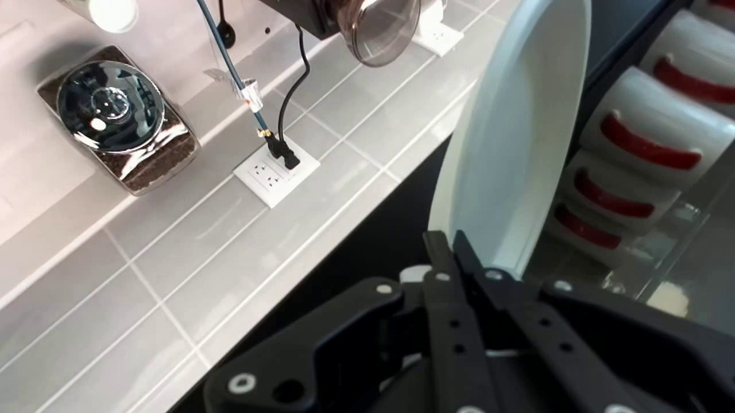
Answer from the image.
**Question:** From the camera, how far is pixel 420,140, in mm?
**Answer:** 733 mm

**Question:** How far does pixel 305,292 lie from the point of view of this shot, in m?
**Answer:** 0.280 m

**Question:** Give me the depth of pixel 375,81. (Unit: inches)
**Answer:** 31.5 in

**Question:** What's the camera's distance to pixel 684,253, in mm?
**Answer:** 564 mm

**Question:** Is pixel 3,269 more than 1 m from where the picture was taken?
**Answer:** no

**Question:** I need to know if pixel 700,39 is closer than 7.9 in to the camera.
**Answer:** no

